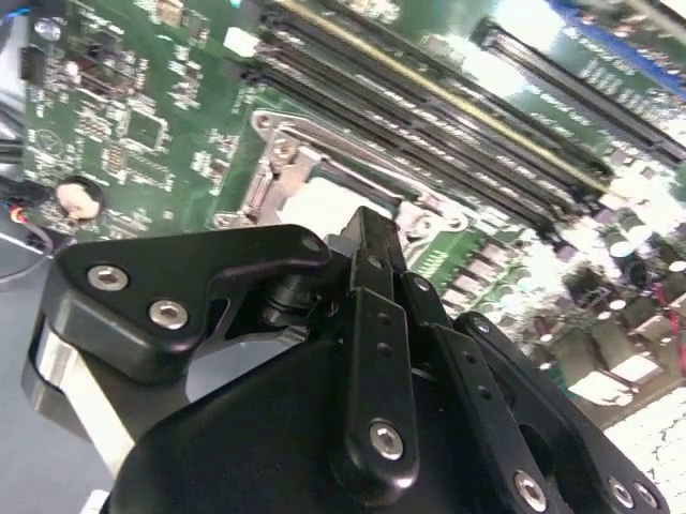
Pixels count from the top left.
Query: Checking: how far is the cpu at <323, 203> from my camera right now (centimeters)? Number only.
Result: 18.8
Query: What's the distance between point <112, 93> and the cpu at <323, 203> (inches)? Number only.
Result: 3.7
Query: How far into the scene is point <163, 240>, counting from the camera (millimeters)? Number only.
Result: 85
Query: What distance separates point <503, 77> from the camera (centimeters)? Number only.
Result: 15.6
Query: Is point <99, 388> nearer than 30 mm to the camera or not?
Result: No
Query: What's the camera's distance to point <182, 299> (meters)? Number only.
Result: 0.074
